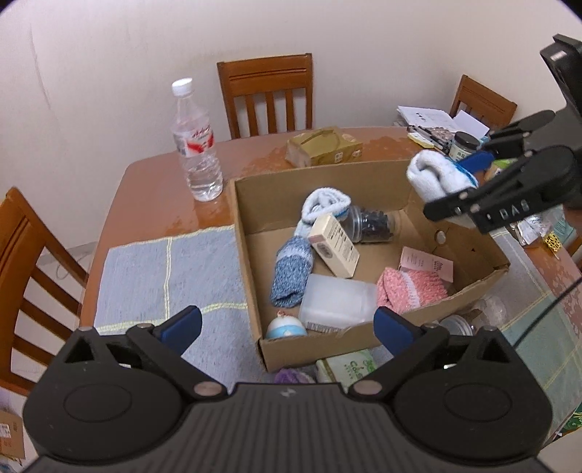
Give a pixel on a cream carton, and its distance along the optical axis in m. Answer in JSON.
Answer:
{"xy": [335, 245], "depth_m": 0.322}

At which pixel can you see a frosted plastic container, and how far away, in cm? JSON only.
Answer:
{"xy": [336, 303], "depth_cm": 28.7}

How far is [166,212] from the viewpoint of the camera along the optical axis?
1.486 feet

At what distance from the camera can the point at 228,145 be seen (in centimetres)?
60.8

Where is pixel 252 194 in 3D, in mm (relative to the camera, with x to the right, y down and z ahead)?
(-47, -66, 349)

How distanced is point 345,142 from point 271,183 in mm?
234

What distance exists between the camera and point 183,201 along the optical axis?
1.553ft

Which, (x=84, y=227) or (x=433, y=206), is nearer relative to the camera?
(x=433, y=206)

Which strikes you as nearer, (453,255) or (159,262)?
(453,255)

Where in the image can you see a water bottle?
(196, 142)

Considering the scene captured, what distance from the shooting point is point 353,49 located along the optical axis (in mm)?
922

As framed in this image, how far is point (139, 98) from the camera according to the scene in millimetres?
862

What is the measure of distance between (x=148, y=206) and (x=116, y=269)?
15.0 cm

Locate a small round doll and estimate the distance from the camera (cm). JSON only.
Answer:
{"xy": [286, 327], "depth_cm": 26.2}

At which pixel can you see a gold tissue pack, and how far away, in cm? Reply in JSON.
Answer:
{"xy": [323, 145], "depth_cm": 48.3}

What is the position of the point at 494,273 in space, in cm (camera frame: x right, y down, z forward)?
(22.3, 3.1, 22.9)

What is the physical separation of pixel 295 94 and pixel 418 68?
2.152 feet

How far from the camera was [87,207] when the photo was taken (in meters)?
1.141

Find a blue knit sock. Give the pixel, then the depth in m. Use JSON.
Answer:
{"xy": [293, 273], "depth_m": 0.297}

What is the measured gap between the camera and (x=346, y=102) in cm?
111.8

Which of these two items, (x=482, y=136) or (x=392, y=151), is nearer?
(x=392, y=151)

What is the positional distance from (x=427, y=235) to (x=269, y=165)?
0.336 meters

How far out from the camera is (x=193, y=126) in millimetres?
356
